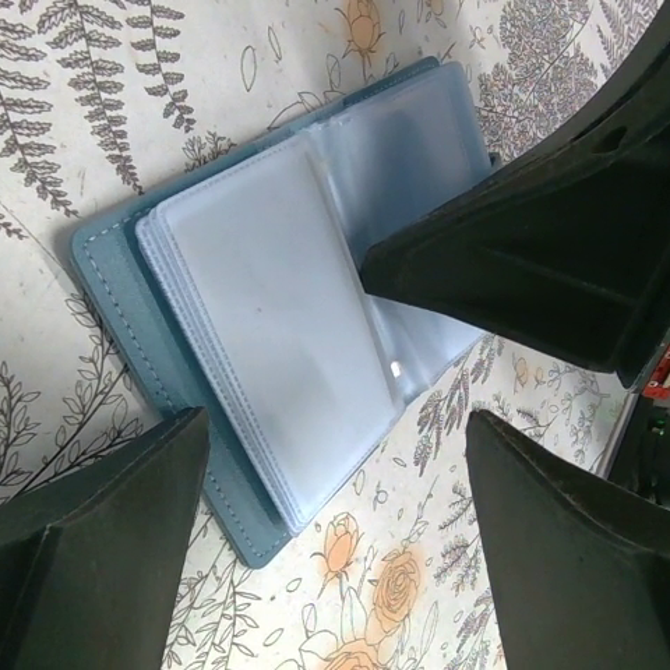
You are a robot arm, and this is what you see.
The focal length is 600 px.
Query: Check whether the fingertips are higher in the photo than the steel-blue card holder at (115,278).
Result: No.
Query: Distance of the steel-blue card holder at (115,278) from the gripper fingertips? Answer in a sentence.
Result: Distance from the claw tips to the steel-blue card holder at (115,278) is estimated at 61 mm.
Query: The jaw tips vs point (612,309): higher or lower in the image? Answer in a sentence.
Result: The jaw tips are lower in the image.
